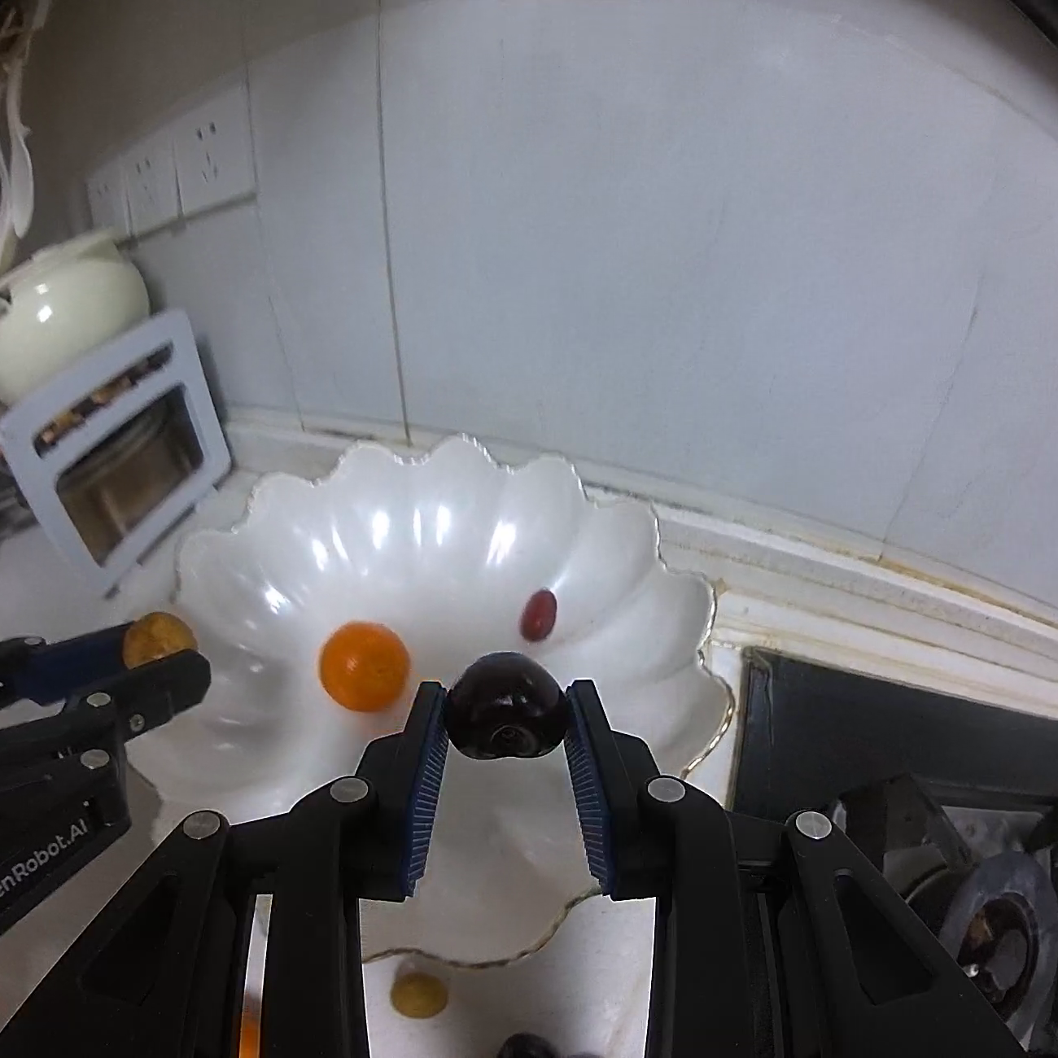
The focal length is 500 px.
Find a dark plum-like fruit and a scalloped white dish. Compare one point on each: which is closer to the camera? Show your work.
Dark plum-like fruit: pixel (504, 706), depth ≈ 10.5 cm
Scalloped white dish: pixel (437, 545), depth ≈ 31.0 cm
Compare the depths: 10.5 < 31.0
Closer to the camera: dark plum-like fruit
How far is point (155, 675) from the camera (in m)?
0.115
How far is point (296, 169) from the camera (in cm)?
22.9
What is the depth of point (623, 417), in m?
0.284
